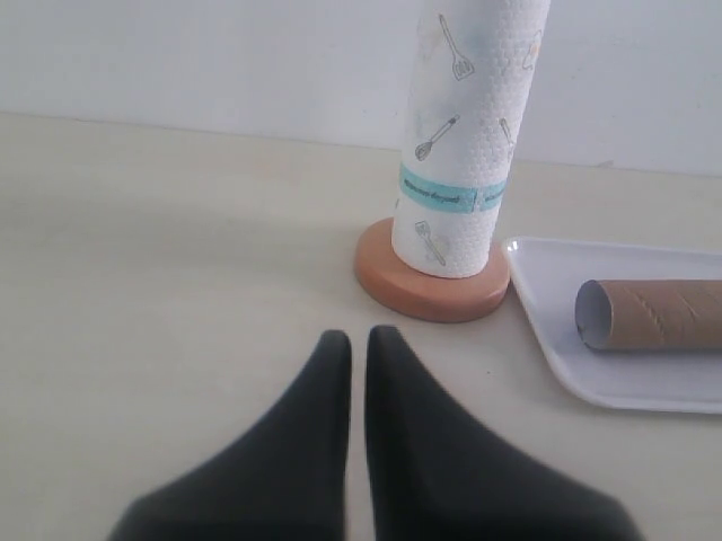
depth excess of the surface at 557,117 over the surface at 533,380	298 mm
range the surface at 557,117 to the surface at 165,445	565 mm
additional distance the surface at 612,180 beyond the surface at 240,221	179 mm
